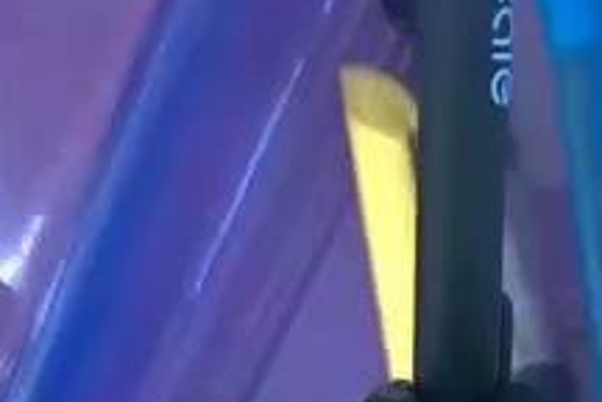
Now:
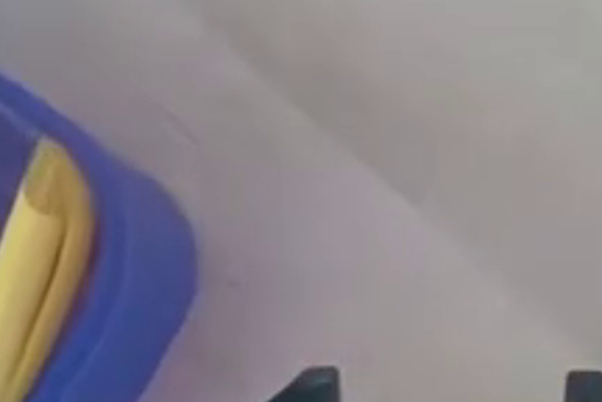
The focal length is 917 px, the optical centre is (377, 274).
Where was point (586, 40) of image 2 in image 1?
out of view
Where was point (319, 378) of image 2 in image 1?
on the gripper
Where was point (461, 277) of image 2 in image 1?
out of view
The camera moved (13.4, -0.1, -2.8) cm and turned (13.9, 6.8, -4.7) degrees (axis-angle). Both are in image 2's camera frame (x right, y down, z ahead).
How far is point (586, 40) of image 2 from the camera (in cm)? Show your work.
Same point in image 1: out of view, so can't triangulate
Depth by eye ≈ 16.3 cm
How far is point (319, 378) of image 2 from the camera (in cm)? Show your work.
Same point in image 1: it moves with the camera, so can't triangulate
Depth by eye ≈ 10.3 cm
